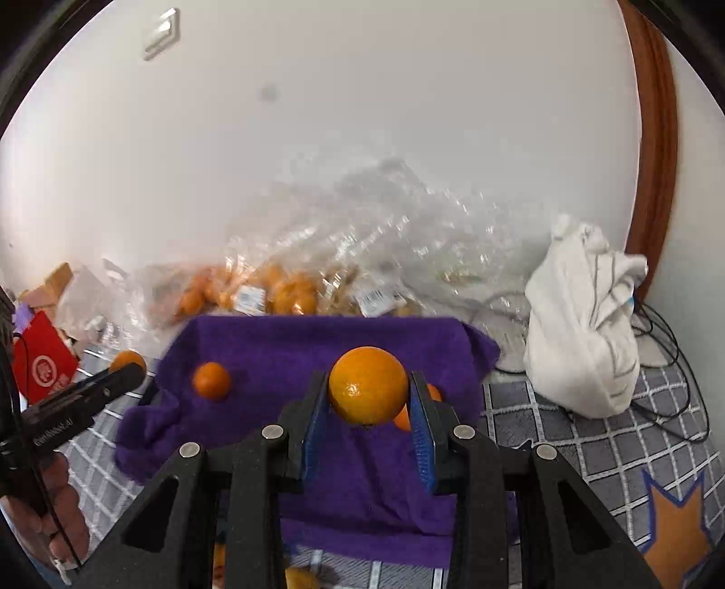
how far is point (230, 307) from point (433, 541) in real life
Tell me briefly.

The distance from point (433, 541) to point (230, 307) is 382 millimeters.

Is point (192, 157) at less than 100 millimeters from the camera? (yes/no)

No

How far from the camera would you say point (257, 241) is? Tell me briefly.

Point (257, 241) sits 379 millimeters from the camera.

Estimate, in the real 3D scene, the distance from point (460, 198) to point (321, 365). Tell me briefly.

Going straight from point (460, 198) to point (321, 365) covers 236 millimeters.

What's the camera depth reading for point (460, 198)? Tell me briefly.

In this image, the depth of point (460, 198) is roughly 282 millimeters.

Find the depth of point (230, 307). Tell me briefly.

Point (230, 307) appears at a camera distance of 379 millimeters.

